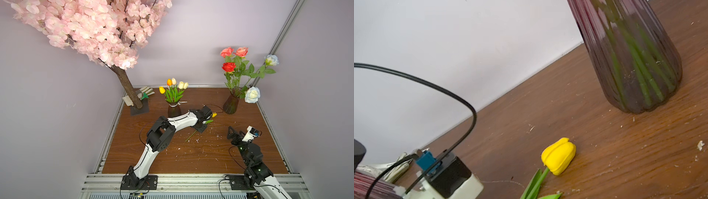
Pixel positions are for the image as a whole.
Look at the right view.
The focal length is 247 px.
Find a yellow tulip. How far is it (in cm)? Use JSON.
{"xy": [559, 155], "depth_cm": 32.0}
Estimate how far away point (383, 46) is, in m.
0.59
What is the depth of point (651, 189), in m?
0.24
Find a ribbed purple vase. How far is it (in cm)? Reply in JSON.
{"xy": [617, 22], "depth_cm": 25.2}
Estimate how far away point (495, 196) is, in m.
0.37
